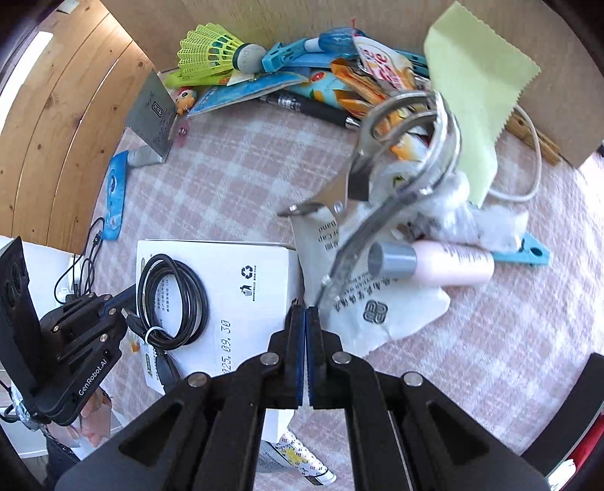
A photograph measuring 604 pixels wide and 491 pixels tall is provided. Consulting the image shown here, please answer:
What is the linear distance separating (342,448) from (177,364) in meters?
0.15

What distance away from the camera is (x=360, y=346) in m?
0.13

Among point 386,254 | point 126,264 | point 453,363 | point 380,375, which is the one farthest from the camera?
point 126,264

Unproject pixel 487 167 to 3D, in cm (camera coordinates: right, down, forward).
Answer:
(11.4, -5.2, 10.2)

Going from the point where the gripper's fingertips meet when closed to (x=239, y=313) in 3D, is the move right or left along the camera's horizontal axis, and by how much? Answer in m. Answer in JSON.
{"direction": "left", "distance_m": 0.038}

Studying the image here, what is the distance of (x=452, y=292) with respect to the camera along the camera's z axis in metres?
0.12

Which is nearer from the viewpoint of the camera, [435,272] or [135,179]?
[435,272]

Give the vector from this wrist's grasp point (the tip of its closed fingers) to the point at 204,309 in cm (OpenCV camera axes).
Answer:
(-6.2, -0.1, 0.3)

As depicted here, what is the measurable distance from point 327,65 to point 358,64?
2.5cm

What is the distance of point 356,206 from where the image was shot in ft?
0.38

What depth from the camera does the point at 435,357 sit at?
124 mm

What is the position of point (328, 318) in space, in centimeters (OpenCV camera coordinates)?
(1.5, 3.9, 13.1)

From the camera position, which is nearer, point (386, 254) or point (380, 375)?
point (380, 375)

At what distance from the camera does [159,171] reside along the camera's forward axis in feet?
0.75

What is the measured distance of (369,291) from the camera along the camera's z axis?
123 millimetres

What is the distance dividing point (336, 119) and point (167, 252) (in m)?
0.15

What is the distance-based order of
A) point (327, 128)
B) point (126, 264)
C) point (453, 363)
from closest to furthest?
1. point (453, 363)
2. point (327, 128)
3. point (126, 264)

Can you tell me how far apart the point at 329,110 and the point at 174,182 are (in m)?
0.18

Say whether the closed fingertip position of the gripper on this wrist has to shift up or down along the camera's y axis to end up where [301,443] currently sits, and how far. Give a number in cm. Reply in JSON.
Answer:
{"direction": "down", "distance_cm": 12.9}

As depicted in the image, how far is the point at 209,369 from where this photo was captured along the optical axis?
0.434 ft

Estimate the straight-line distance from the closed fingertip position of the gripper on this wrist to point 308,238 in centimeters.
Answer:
4.4

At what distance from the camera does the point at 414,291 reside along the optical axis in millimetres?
113

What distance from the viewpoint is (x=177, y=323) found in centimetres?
14.0

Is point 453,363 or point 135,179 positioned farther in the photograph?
point 135,179

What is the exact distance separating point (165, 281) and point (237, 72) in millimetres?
170

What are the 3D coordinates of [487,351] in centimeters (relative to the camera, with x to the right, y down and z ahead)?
(12.6, 6.8, 11.0)

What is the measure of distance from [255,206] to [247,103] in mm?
112
